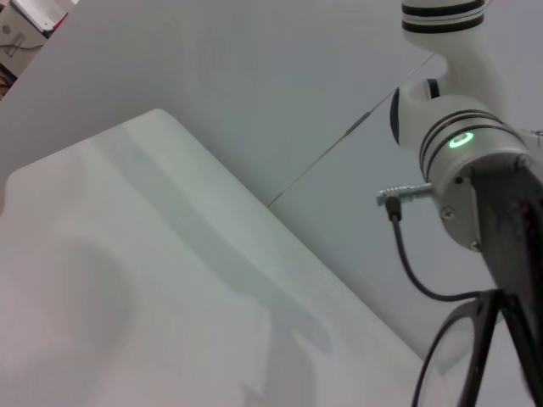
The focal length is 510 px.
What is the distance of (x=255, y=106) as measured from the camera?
28.52 inches

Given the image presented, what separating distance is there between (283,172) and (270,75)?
5.49 inches

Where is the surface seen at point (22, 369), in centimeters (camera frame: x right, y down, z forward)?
(-13.9, 9.0, 28.3)

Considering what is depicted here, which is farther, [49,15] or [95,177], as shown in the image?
[49,15]

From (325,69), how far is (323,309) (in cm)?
32.2

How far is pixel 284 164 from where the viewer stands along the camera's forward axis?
75.0 cm

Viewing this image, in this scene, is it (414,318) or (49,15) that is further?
(49,15)

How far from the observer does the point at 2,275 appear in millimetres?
315

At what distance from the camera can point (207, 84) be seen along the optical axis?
2.362 ft

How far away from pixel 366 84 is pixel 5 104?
0.525m

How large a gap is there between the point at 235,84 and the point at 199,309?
369 mm

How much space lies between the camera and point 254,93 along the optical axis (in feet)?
2.358

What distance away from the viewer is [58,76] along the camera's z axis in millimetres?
737

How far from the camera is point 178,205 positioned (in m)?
0.565

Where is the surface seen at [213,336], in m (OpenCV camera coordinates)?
(-0.055, 0.113, 0.445)

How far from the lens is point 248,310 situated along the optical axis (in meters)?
0.523

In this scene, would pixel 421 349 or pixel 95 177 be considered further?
pixel 421 349

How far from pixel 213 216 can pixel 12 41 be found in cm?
144.0

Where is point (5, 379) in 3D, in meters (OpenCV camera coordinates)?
(-0.143, 0.092, 0.272)

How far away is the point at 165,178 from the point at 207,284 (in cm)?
15.1

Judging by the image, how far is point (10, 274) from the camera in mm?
321

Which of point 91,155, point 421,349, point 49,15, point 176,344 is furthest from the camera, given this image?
point 49,15

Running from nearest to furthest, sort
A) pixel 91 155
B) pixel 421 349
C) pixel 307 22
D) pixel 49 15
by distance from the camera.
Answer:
pixel 91 155, pixel 307 22, pixel 421 349, pixel 49 15
